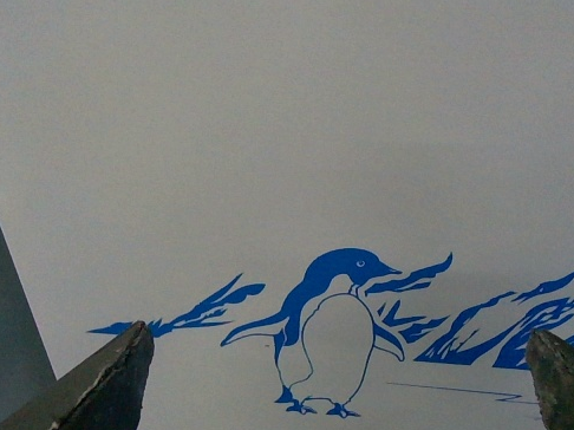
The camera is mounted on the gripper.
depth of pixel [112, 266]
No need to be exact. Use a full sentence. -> The estimated depth of pixel [112, 266] from the camera is 26 cm.
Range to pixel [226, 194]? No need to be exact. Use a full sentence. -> From where the picture was taken, pixel [226, 194] is about 24 cm away.
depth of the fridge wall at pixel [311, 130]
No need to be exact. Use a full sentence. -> Seen from the camera, the fridge wall at pixel [311, 130] lies at a depth of 22 cm.
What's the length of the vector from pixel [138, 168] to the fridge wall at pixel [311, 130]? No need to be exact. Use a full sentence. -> The fridge wall at pixel [311, 130] lies at a distance from pixel [138, 168] of about 9 cm.
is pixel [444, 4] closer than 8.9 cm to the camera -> no
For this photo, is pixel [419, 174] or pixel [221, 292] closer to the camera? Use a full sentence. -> Between pixel [419, 174] and pixel [221, 292], the one that comes first in depth is pixel [419, 174].
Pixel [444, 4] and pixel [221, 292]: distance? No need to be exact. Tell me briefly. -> As the crow flies, pixel [444, 4] to pixel [221, 292] is 18 cm.
